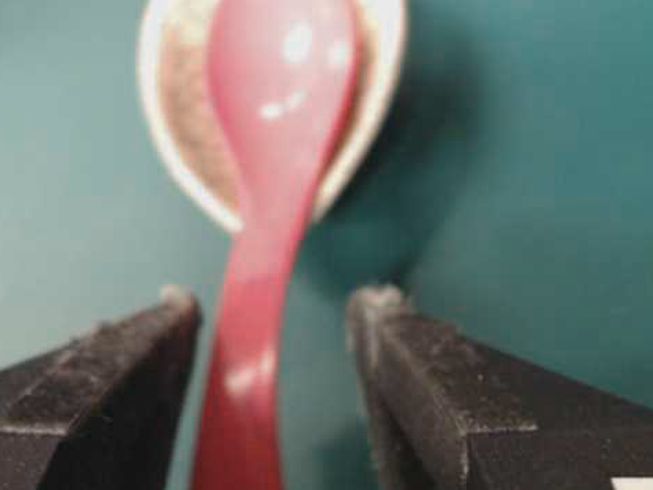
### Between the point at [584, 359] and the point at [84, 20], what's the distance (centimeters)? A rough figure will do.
Approximately 17 cm

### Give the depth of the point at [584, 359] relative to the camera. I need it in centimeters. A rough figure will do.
Approximately 18 cm

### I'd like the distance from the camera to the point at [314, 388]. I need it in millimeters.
Approximately 196 mm

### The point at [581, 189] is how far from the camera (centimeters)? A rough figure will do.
Approximately 20 cm

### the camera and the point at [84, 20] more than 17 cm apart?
Yep

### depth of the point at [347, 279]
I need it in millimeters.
Approximately 205 mm

